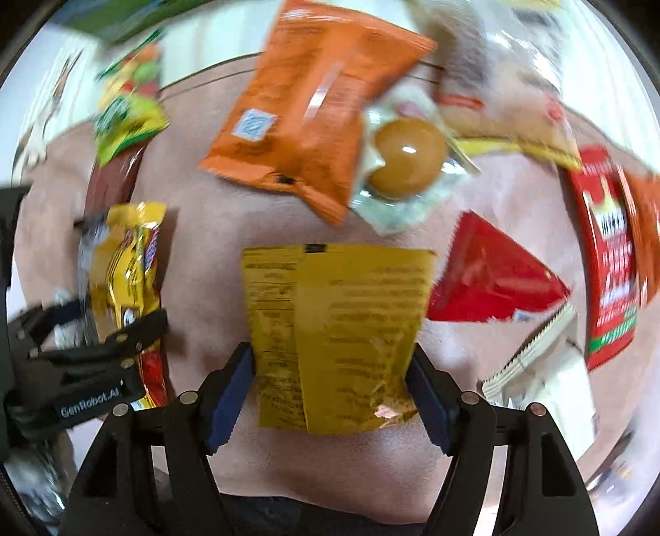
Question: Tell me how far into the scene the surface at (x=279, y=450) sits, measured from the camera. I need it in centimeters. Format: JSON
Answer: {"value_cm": 14.6}

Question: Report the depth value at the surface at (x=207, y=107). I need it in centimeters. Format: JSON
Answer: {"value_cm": 11.9}

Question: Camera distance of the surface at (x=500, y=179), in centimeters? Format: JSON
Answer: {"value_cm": 10.6}

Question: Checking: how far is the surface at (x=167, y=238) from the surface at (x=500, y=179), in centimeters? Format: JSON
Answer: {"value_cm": 19.9}

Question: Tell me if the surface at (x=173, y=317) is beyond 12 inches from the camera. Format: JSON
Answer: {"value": false}

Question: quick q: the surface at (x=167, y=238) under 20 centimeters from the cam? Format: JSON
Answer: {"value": true}

